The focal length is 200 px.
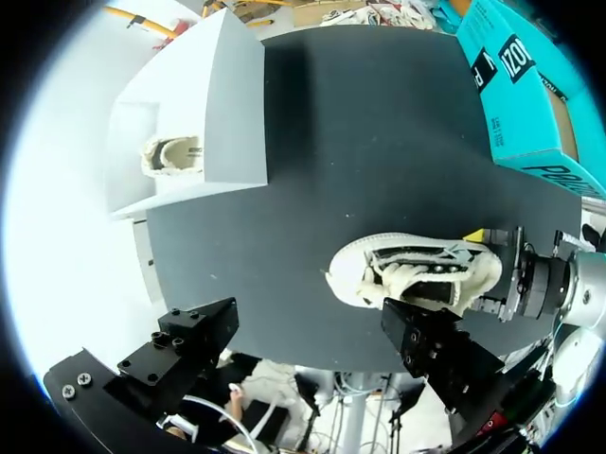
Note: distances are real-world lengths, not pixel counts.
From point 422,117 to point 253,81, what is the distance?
265mm

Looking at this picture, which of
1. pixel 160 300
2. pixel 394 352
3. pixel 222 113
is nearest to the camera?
pixel 222 113

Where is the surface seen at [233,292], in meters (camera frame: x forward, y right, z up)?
(0.368, -0.151, -0.120)

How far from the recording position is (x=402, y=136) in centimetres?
24.0

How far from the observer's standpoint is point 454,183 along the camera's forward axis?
23.1 centimetres

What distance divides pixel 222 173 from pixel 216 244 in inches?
7.85

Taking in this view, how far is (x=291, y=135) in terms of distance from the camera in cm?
28.1

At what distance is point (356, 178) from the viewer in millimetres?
270

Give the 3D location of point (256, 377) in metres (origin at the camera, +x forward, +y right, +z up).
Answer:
(1.463, -0.493, -1.355)

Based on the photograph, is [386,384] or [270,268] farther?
[386,384]

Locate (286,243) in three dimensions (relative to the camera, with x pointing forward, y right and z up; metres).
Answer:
(0.316, -0.036, -0.017)

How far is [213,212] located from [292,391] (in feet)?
5.936

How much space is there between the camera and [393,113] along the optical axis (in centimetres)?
23.6

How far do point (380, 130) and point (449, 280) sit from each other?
0.216 m

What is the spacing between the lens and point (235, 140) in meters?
0.214

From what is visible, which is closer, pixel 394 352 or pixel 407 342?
pixel 407 342

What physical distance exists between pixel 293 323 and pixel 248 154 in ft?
0.965

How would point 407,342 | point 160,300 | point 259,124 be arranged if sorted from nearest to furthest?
point 407,342
point 259,124
point 160,300

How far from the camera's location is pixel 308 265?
31.3 centimetres

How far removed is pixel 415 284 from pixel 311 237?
0.163 meters

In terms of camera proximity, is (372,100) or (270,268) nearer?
(372,100)

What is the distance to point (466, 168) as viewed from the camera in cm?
22.0

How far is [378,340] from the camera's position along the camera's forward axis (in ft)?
1.005
